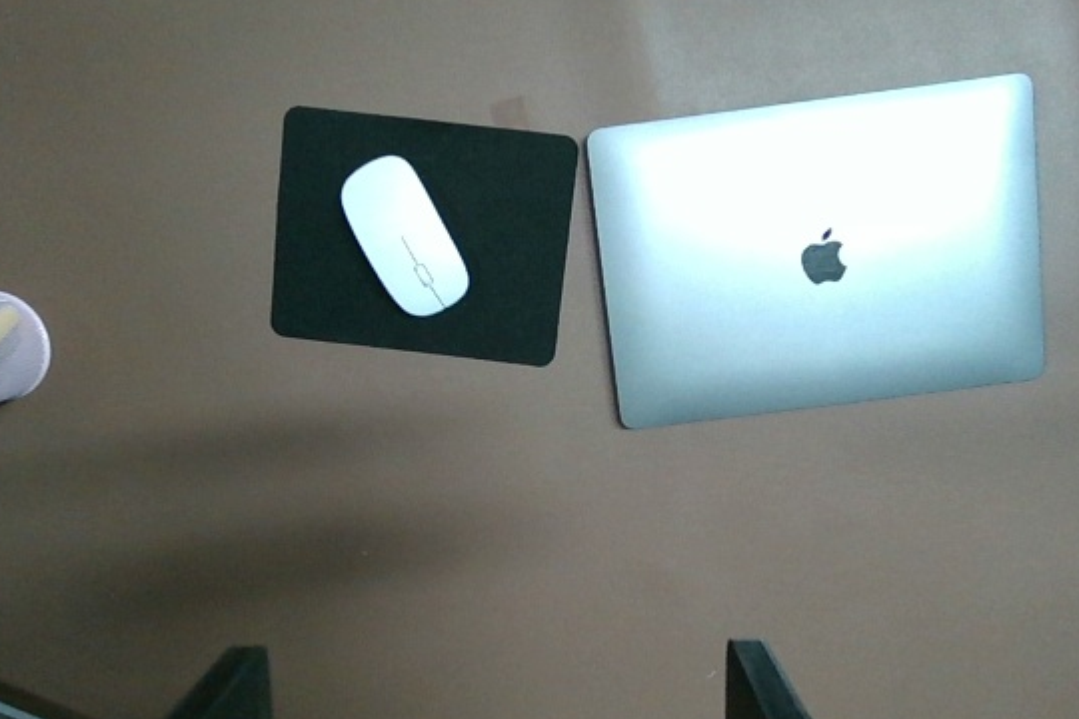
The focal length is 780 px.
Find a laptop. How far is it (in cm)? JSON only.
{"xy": [822, 250], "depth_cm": 53.6}
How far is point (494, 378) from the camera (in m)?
0.559
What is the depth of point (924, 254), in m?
0.536
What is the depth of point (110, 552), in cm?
58.4
